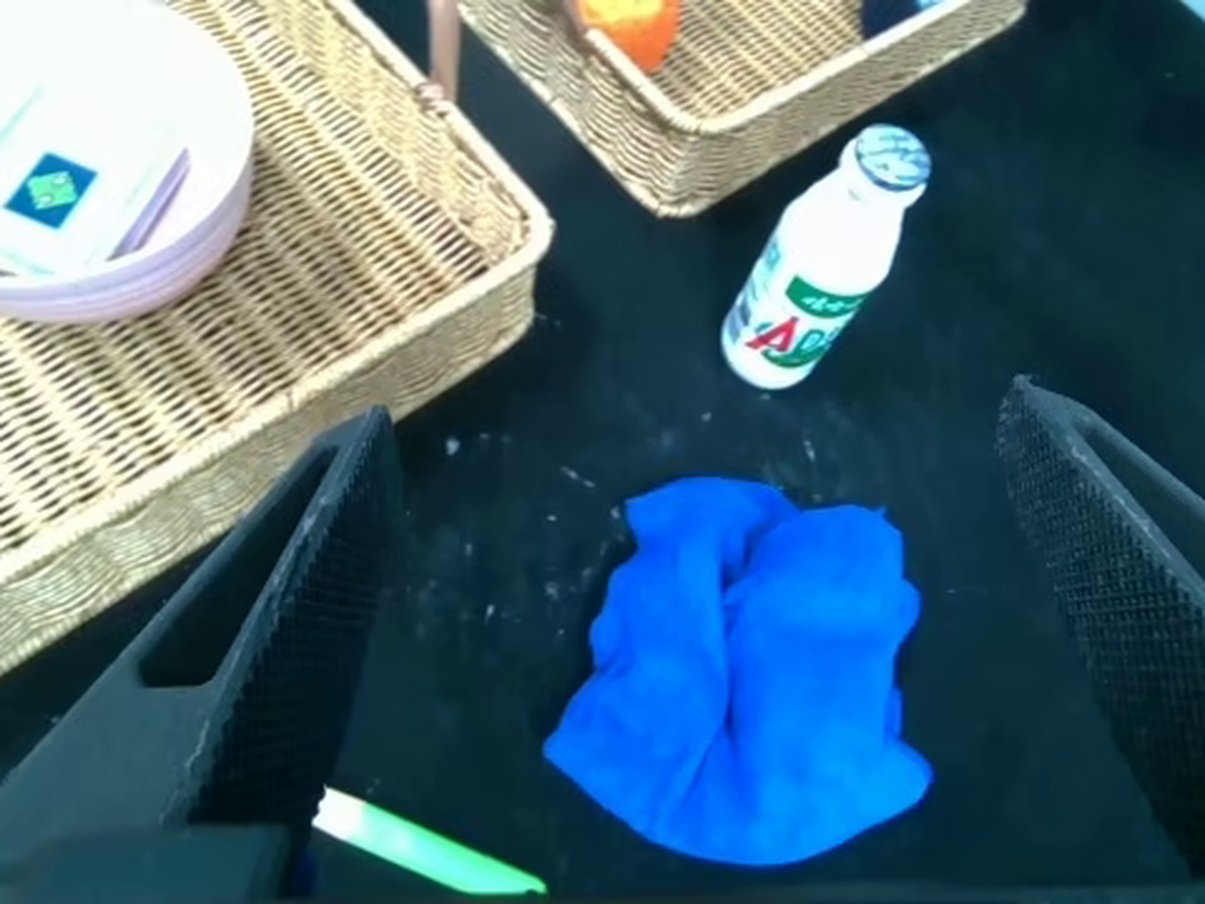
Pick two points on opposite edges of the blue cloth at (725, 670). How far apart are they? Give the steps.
True size ≈ 12.6 cm
Edges: (591, 639), (899, 710)
Size in pixels = √((899 - 591)² + (710 - 639)²) = 316 px
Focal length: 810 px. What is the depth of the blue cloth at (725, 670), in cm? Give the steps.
Depth = focal length · true size / size in pixels = 810 · 12.6 / 316 = 32.3 cm
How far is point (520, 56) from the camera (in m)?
0.46
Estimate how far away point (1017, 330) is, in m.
0.48
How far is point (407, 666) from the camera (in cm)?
33.0
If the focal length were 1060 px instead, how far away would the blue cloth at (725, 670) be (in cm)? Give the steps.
Depth = focal length · true size / size in pixels = 1060 · 12.6 / 316 = 42.3 cm
